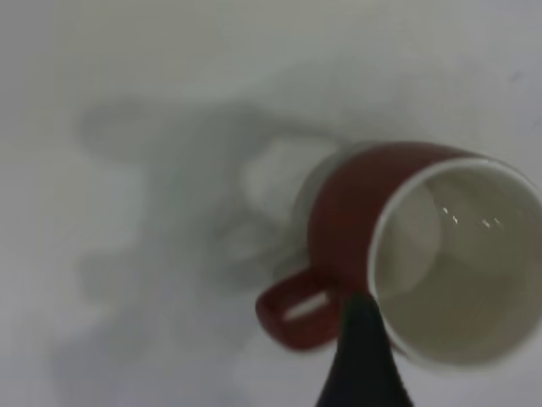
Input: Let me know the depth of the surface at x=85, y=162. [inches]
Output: ~10.0 in.
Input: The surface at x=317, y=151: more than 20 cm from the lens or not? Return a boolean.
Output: True
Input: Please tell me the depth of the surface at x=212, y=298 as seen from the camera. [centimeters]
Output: ~26.7 cm.
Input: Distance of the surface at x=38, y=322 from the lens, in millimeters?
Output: ~254 mm.
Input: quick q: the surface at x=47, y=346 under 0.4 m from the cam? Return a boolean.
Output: True
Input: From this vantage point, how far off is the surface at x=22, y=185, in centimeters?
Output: ~24.9 cm.
